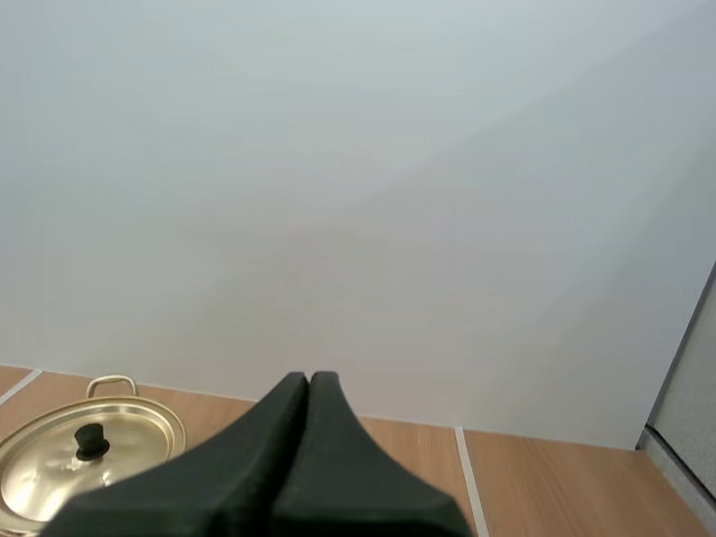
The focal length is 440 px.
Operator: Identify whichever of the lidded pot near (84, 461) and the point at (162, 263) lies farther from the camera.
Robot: The point at (162, 263).
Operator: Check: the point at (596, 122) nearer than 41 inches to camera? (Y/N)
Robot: Y.
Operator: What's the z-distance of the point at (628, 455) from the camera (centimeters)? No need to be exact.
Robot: Around 60 centimeters.
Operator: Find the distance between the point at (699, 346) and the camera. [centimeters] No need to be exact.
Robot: Around 53 centimeters.
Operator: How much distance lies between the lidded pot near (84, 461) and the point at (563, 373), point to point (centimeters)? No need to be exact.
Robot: Around 55 centimeters.
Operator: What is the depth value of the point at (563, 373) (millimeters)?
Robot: Around 575 millimeters.
